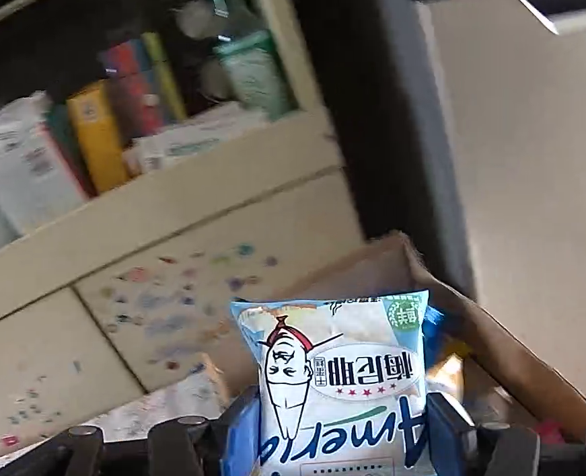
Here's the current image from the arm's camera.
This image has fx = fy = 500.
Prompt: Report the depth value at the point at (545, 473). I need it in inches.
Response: Estimated at 3.1 in.

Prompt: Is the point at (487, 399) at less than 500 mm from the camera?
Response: Yes.

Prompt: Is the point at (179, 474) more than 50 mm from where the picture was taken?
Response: Yes.

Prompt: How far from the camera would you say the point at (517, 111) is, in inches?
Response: Around 13.2 in.

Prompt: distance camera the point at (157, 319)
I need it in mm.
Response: It's 463 mm away.

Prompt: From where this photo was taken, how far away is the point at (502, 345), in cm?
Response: Its depth is about 31.4 cm.

